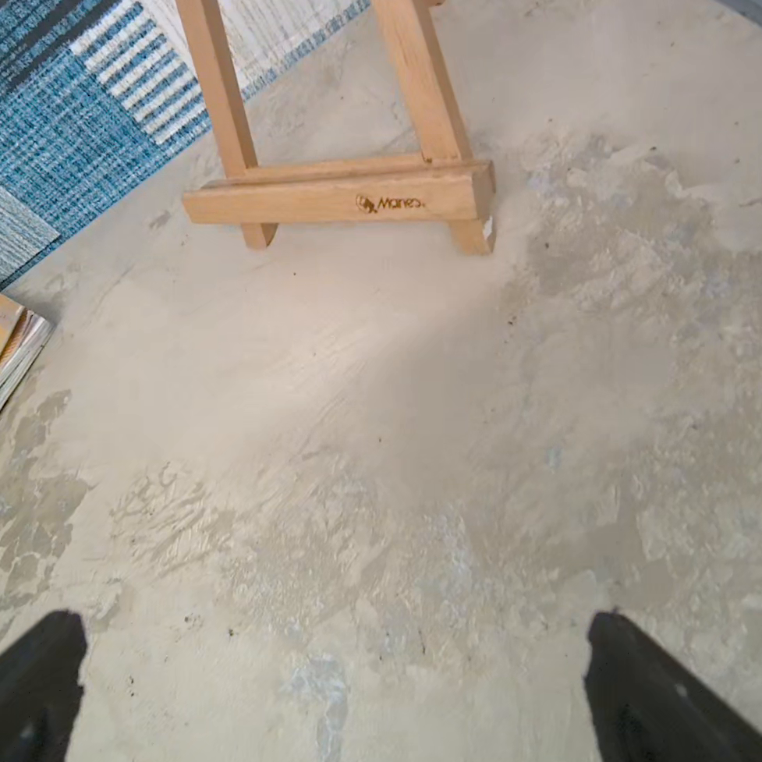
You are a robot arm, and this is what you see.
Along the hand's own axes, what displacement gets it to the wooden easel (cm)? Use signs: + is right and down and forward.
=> 4.3, -4.3, 18.0
